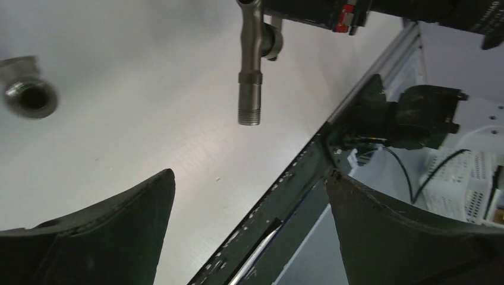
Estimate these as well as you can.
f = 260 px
How far must the fingertips go to be at the short stubby grey-brown metal fitting at (30,97)? Report lengths in inches. Round it.

6 in

